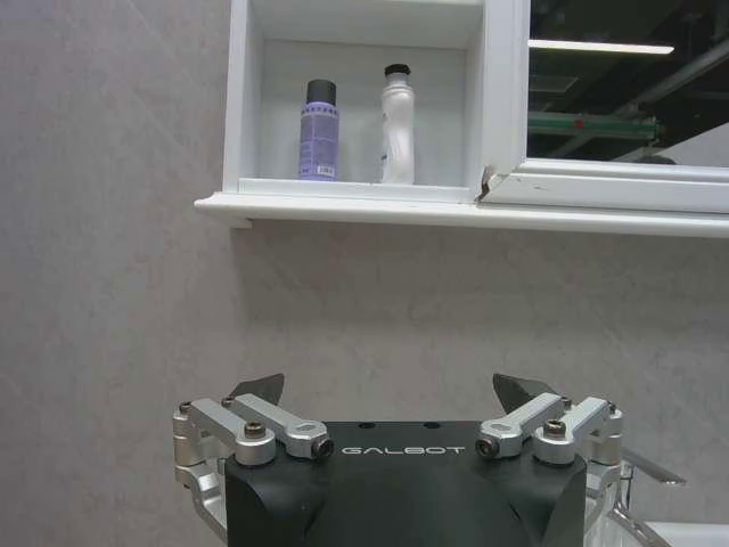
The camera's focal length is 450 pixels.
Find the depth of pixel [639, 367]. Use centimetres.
Around 58.9 cm

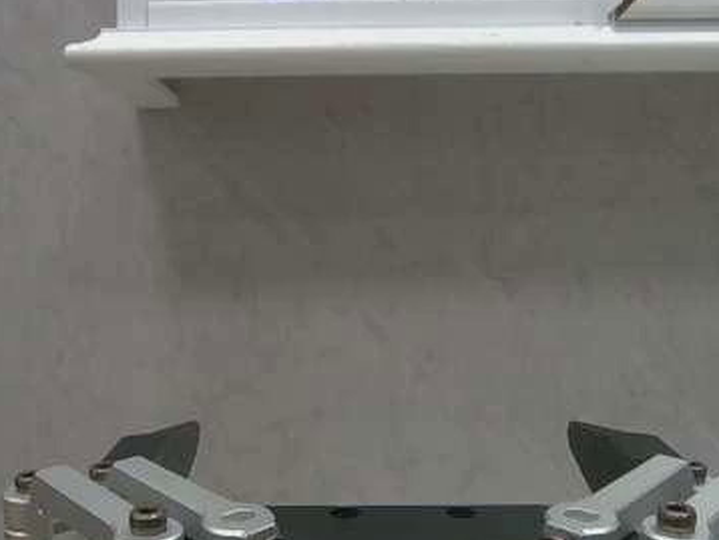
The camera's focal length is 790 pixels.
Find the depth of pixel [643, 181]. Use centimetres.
Around 53.6 cm

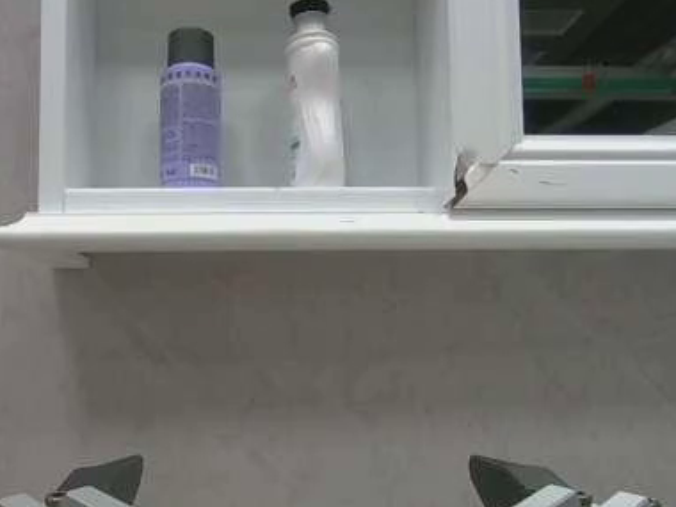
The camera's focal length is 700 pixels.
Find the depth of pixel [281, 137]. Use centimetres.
Around 58.2 cm

